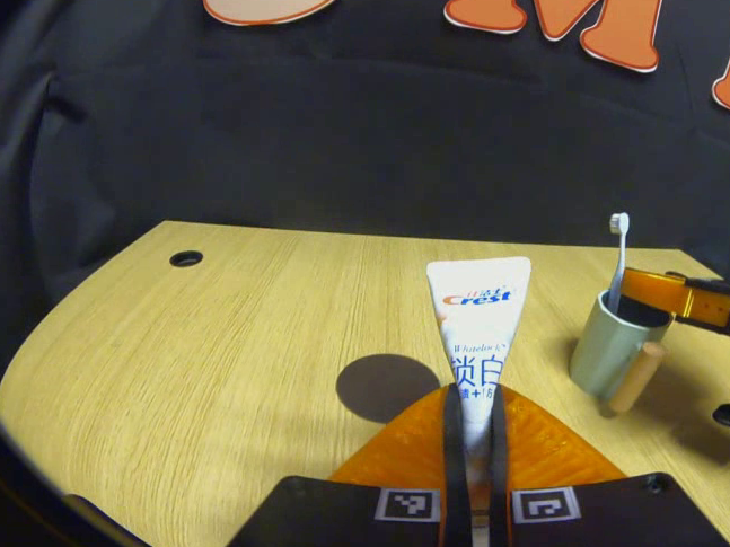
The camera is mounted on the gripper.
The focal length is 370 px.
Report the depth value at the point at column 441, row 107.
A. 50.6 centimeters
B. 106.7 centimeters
A
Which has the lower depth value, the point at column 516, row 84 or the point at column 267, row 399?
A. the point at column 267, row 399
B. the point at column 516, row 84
A
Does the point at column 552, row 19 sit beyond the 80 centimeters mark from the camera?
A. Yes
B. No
B
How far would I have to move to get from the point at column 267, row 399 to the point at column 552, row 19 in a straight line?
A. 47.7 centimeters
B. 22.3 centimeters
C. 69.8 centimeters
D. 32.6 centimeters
C
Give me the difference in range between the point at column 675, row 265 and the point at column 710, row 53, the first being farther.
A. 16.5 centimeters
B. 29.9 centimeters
B
